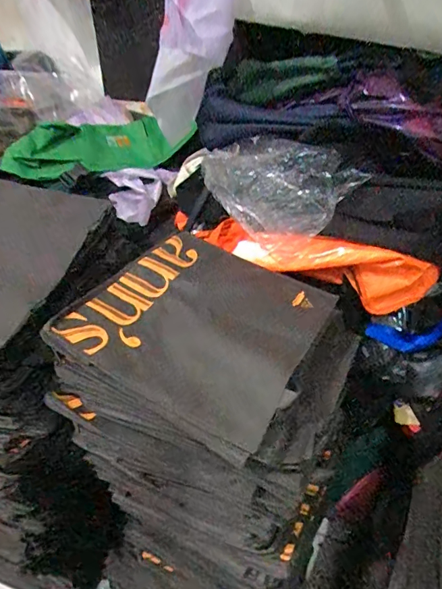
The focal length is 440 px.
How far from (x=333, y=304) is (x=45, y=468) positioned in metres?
0.47

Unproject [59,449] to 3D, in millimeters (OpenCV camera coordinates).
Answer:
(-218, 211, 602)

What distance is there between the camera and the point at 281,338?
1.825 feet

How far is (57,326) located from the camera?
50.5cm

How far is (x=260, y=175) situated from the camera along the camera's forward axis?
0.60 meters

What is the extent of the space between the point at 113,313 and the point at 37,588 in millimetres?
728

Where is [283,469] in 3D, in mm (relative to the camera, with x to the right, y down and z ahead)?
(66, 185, 457)

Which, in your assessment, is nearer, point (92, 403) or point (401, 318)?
point (92, 403)

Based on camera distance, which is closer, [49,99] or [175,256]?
[175,256]

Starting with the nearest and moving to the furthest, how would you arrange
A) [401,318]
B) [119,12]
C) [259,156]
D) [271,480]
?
[271,480], [259,156], [401,318], [119,12]

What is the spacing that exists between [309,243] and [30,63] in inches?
38.42

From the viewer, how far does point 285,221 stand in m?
0.64

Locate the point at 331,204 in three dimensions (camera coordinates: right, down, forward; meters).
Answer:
(0.158, -0.126, 0.624)

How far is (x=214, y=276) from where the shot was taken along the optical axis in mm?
615

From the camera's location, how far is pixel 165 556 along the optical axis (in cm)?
70.7

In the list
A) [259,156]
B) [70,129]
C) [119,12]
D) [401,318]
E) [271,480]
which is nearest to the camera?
[271,480]

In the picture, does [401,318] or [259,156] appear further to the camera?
[401,318]

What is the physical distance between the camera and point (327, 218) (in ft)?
2.07

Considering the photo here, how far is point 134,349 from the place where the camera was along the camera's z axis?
523 mm

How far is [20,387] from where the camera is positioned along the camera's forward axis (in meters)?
0.53

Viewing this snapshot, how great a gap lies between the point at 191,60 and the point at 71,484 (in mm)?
640

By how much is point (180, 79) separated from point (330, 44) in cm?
22.5

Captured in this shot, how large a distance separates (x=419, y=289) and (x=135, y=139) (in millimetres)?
681
